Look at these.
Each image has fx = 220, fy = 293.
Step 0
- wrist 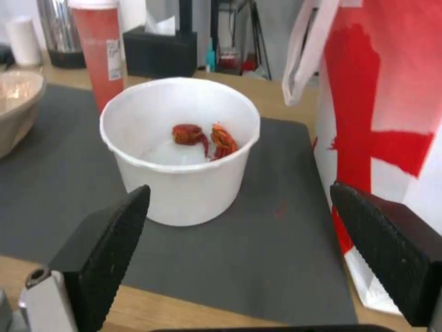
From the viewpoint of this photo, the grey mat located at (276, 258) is 0.291 meters away.
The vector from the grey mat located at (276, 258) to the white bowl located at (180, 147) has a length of 0.247 meters.
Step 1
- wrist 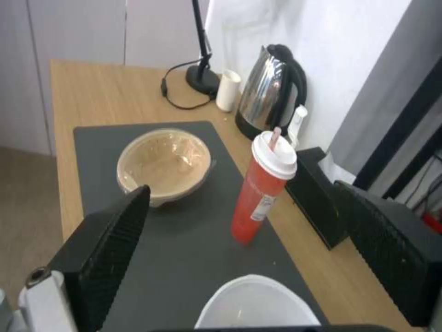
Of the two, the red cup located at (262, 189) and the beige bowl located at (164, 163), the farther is the beige bowl.
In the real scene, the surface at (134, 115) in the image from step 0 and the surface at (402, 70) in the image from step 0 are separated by 0.369 meters, point to point.
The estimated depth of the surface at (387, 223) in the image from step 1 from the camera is 0.086 meters.
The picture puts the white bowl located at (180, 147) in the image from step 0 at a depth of 0.444 meters.
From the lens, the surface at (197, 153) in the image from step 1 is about 0.550 meters away.
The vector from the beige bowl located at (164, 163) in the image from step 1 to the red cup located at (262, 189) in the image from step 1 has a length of 0.245 meters.
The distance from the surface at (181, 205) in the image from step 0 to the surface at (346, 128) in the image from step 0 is 0.206 meters.
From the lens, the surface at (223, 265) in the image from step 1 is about 0.458 meters away.
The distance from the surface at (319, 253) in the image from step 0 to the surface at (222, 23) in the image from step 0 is 1.779 meters.
